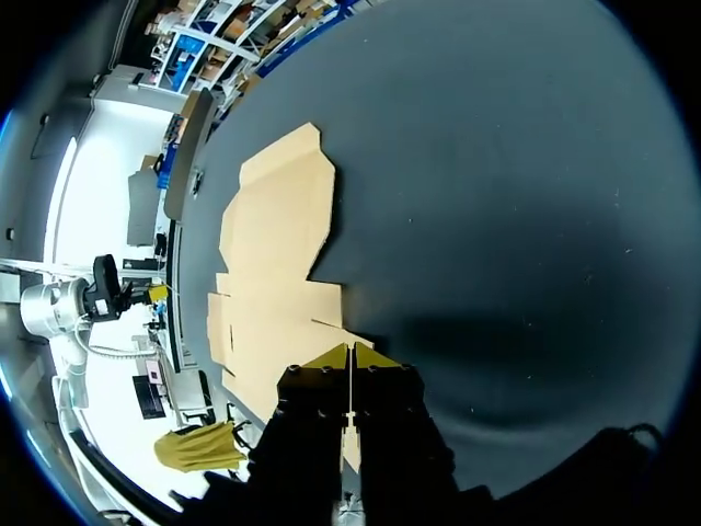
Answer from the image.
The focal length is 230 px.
please estimate depth for pixel x=399, y=252
(in centimeters)
16.2
please estimate depth for pixel x=365, y=128
(in centimeters)
18.7
please estimate depth for pixel x=286, y=220
(in centimeters)
24.4
please estimate depth for pixel x=392, y=336
(in centimeters)
16.0
please estimate depth for pixel x=191, y=346
(in centimeters)
53.6
